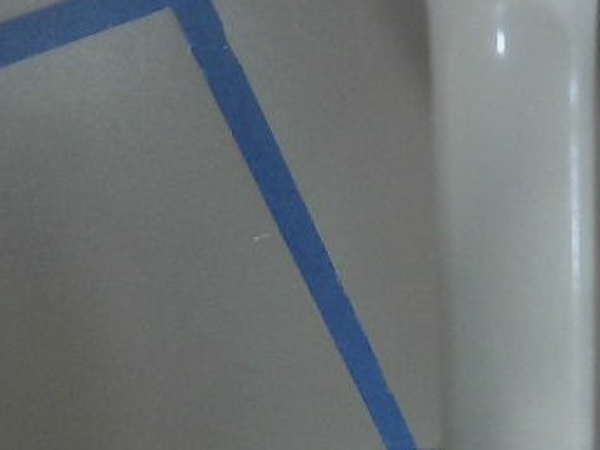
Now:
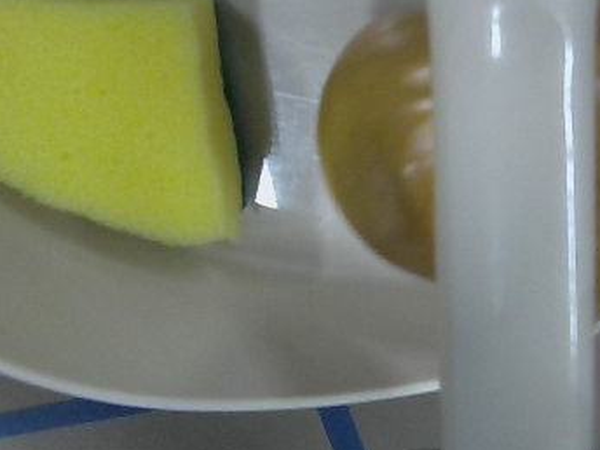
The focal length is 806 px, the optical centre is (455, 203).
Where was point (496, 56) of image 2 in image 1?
moved
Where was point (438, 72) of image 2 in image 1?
moved
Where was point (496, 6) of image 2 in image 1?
moved
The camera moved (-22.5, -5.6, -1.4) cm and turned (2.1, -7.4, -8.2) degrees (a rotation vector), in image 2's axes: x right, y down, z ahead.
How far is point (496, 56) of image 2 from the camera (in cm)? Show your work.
Match in image 1: it moved, so can't triangulate
Depth by eye ≈ 10.9 cm
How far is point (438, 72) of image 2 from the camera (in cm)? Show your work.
Match in image 1: it moved, so can't triangulate
Depth by eye ≈ 11.4 cm
